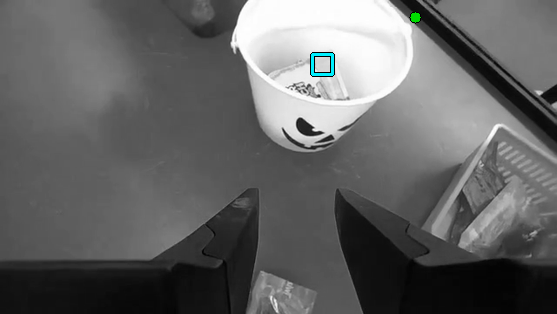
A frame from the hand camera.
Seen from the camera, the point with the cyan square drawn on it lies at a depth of 30.2 cm.
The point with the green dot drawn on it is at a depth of 43.1 cm.
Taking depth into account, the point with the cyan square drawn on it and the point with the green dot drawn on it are 23.8 cm apart.
